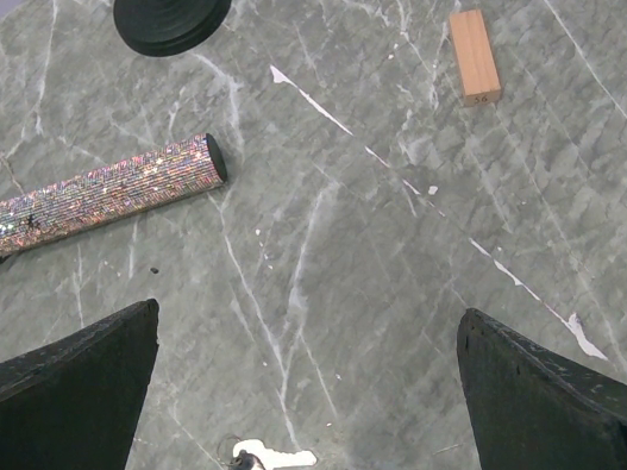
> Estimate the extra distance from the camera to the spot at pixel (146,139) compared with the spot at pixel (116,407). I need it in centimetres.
Roughly 31.2 cm farther from the camera.
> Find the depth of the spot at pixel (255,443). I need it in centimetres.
32.2 cm from the camera.
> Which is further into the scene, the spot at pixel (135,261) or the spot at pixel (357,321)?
Looks like the spot at pixel (135,261).
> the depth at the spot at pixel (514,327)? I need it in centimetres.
31.3 cm, roughly.
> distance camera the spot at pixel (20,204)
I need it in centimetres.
About 38.4 cm from the camera.
